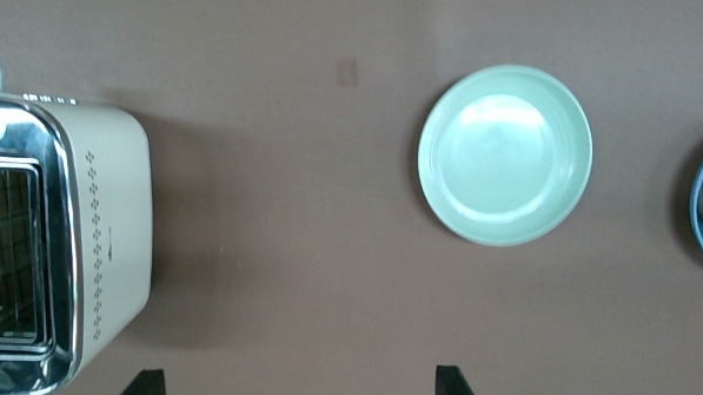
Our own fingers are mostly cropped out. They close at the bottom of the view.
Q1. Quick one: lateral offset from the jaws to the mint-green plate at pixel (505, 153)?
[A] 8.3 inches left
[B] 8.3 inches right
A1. B

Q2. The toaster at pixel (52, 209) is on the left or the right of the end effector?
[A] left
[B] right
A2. A

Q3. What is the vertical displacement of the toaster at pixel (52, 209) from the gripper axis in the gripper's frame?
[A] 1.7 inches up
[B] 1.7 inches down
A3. A

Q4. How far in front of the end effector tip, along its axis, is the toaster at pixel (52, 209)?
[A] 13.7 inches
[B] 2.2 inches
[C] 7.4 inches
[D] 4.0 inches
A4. C

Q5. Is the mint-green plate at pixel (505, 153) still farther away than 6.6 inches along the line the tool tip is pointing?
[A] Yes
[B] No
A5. A

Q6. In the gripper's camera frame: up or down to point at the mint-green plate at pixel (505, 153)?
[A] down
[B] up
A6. B

